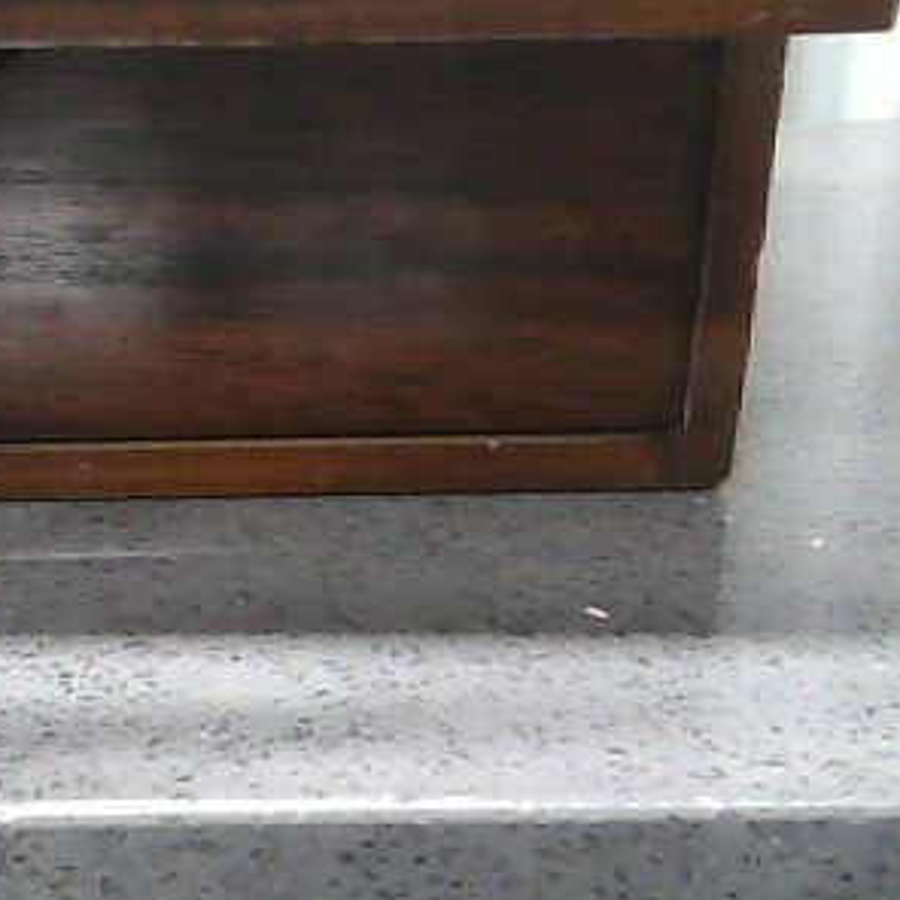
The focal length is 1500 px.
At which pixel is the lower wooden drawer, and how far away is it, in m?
(387, 238), 0.325 m
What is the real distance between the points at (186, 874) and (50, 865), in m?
0.022
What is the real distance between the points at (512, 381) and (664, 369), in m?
0.034
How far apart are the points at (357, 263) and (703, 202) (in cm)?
7.6
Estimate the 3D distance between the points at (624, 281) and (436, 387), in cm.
4.7
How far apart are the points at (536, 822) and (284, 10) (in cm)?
13.1
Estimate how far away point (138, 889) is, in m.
0.242
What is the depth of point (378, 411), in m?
0.341
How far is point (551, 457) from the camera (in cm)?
34.4
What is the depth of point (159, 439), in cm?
34.4
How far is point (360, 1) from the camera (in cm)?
22.1
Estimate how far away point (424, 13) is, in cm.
22.1
